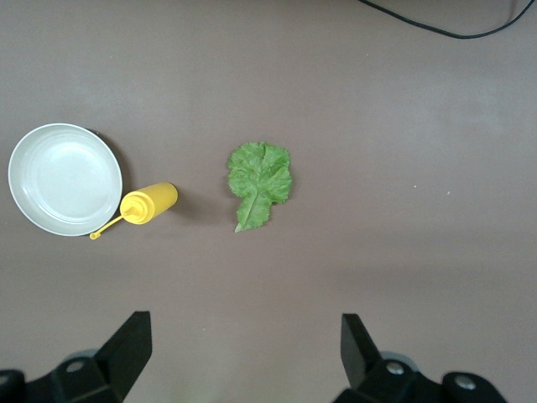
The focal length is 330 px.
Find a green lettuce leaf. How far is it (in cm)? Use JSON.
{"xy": [259, 180], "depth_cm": 56.8}
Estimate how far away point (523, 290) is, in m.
0.63
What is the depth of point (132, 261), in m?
0.61
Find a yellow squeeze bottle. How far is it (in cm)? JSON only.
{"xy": [149, 204], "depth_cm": 45.7}
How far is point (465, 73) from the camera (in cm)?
56.1
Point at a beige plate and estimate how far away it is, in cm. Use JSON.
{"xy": [65, 179], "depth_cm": 58.3}
